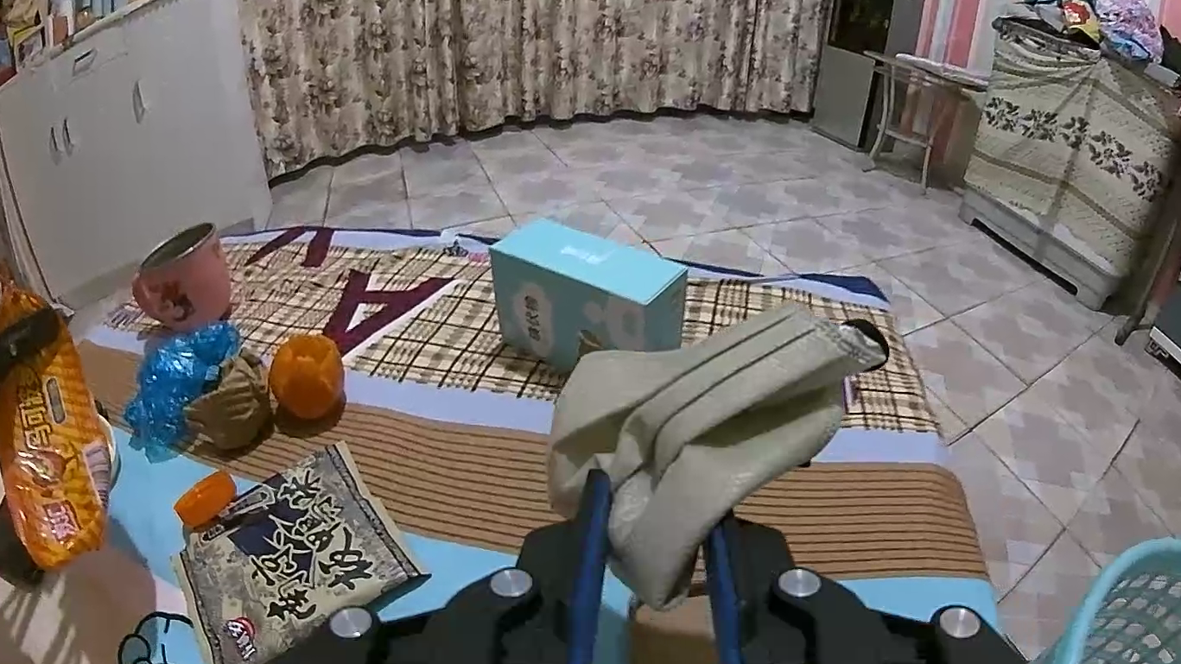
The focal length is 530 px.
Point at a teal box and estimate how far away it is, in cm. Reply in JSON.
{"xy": [588, 294], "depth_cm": 27.1}
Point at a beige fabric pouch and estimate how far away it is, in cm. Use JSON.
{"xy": [694, 416], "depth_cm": 10.3}
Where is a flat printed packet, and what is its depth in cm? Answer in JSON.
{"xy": [296, 554], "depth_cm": 18.7}
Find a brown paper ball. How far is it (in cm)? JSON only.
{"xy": [235, 407], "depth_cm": 22.4}
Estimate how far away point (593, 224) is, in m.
1.524
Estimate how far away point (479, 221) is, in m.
1.510
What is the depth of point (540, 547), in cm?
8.9
